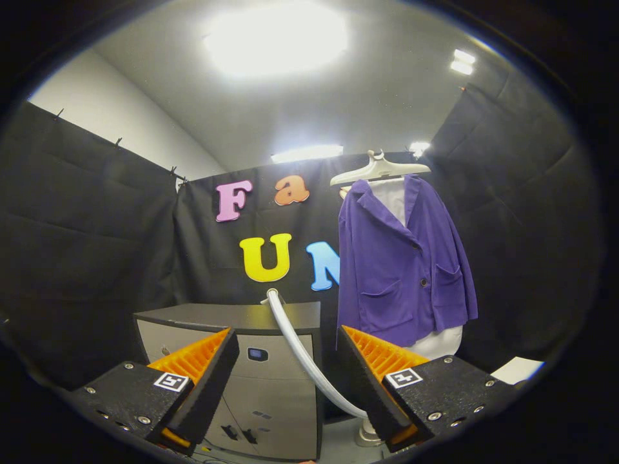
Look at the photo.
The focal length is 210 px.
1. What's the z-distance of point (255, 202) from the camera?
4.4 feet
2. Any idea how far point (387, 143) is from point (255, 202)?
9.0 feet
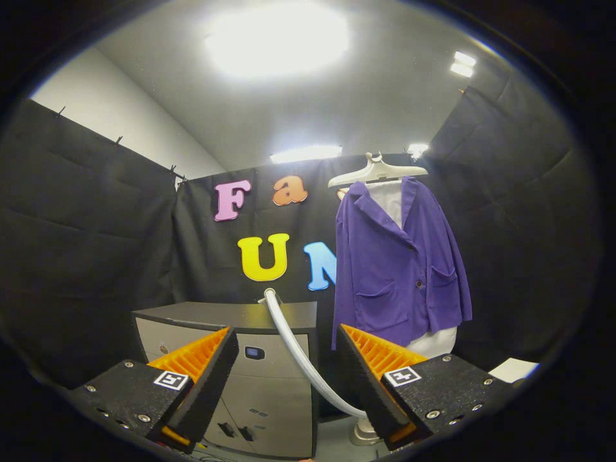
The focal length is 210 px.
3. What's the z-distance of the small display seen at (254, 353) from the camera?
1.2 feet
4. Any idea how far point (161, 228) is from the grey cabinet seen at (258, 378)?
3.9 feet
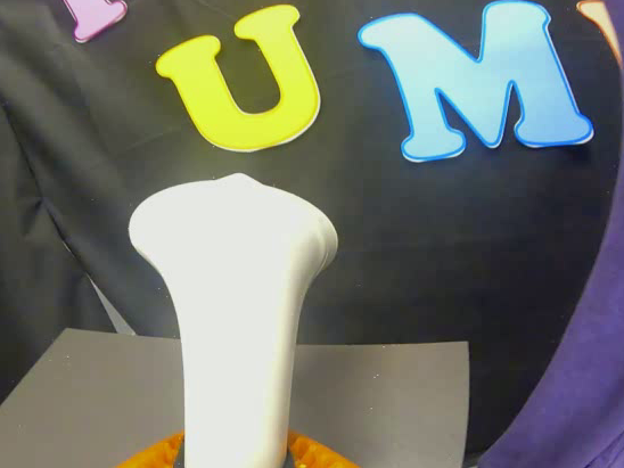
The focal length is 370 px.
5. What's the z-distance of the white garment steamer seen at (231, 352) from the camera?
0.4 feet
6. Any idea how far point (418, 415) is from the white garment steamer seen at (231, 352)?
0.6 feet
